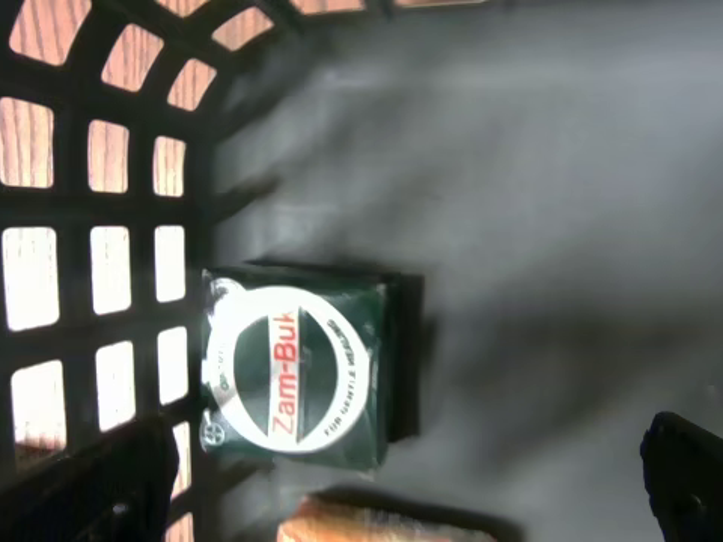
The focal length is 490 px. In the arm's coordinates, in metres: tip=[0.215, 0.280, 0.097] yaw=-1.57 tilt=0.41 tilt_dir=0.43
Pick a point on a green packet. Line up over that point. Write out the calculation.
Green packet: at (298, 331)
Going straight down, the gripper lands at: (441, 350)
Error right in the image ≈ -0.044 m
Error up in the image ≈ 0.009 m
Image right, in the arm's axes = (cos(yaw), sin(yaw)) = (cos(-1.57), sin(-1.57)) = (0.001, -1.000)
Image up, in the arm's axes = (-sin(yaw), cos(yaw)) = (1.000, 0.001)
Move = error right · image right + error up · image up = -0.044 · (0.001, -1.000) + 0.009 · (1.000, 0.001) = (0.009, 0.044) m
New position = tip + move = (0.215, 0.280) + (0.009, 0.044) = (0.224, 0.324) m
Length of the move = √(0.009² + 0.044²) = 0.045 m
Lined up already (within 0.02 m)? 0.045 ≥ 0.02, so no
